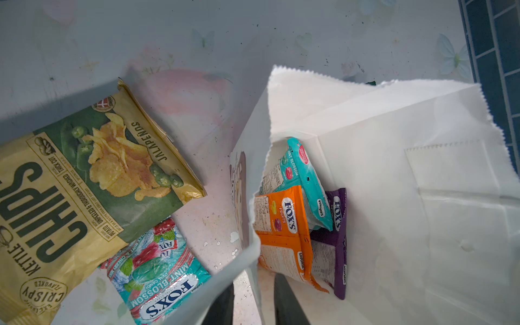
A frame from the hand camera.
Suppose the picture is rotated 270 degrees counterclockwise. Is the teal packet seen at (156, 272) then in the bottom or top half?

top

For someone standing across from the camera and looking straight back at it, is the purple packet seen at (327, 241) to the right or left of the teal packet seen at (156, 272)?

left

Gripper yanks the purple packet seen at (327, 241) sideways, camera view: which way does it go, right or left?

left

